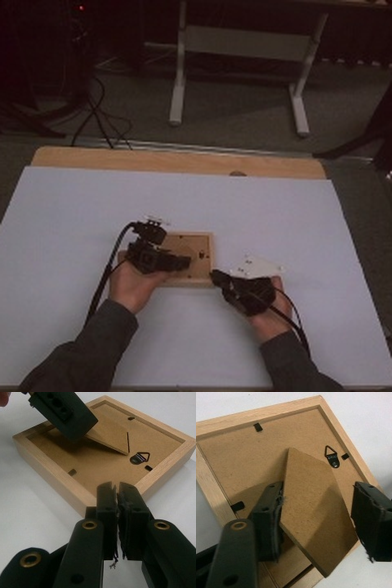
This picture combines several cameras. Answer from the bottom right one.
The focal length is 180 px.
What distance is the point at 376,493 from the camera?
7.7cm

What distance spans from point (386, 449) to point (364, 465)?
0.090 m

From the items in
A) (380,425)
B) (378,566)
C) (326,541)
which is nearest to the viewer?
(326,541)

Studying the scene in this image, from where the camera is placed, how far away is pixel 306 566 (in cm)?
10.8

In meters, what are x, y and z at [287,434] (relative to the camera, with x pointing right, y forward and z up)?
(-0.005, 0.134, 0.041)

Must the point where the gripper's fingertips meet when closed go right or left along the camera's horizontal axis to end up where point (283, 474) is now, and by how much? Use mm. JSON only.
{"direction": "left", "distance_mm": 23}

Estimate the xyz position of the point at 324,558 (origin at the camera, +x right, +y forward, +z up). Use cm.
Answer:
(1.2, 7.0, -2.7)

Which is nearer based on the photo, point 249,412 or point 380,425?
point 249,412

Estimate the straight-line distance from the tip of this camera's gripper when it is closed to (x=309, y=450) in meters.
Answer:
0.045

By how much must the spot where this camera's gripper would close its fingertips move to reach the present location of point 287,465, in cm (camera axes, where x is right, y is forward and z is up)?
(-1.9, -1.2, 2.1)

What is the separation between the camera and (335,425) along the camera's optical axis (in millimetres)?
148

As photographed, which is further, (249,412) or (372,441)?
(372,441)

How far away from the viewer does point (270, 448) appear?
0.411 ft

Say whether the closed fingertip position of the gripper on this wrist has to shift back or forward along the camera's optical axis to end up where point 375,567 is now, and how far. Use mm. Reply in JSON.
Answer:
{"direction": "forward", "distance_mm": 43}

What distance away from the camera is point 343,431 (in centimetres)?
15.0

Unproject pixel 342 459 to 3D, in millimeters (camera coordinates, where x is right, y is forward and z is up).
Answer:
(40, 145, 25)

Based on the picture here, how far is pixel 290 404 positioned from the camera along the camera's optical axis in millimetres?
139

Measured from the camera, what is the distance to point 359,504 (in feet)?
0.268

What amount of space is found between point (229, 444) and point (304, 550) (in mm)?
84

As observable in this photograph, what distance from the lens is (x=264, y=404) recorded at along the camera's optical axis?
0.553 ft

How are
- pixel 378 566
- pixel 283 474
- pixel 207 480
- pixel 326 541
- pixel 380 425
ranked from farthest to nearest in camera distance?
pixel 380 425 > pixel 378 566 > pixel 283 474 > pixel 207 480 > pixel 326 541

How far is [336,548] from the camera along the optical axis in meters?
0.074

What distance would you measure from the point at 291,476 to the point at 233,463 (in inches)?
1.68

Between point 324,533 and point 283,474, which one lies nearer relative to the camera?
point 324,533

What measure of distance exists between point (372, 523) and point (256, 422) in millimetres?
102

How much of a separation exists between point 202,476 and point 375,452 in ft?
0.597

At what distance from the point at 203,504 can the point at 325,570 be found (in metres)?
0.096
